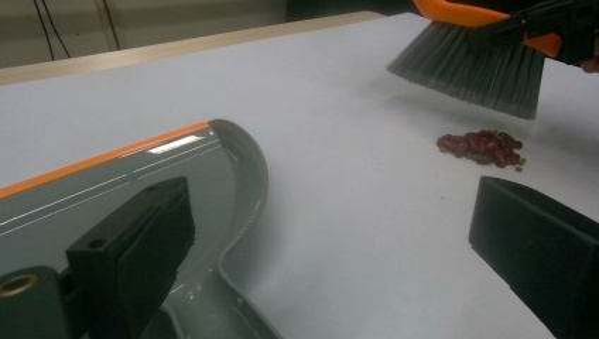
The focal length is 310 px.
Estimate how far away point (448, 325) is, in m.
0.160
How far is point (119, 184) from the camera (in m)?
0.208
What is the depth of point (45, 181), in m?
0.199
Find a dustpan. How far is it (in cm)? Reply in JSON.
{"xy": [106, 185], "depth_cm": 20.6}
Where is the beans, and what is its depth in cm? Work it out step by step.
Position in the image: (485, 146)
Edges: (439, 139), (515, 152)
Apparent span = sqrt((515 - 439)**2 + (152 - 139)**2) = 77 px
Real span ~ 7.0 cm
Distance = focal length * real span / apparent span = 310 * 7.0 / 77 = 28.2 cm
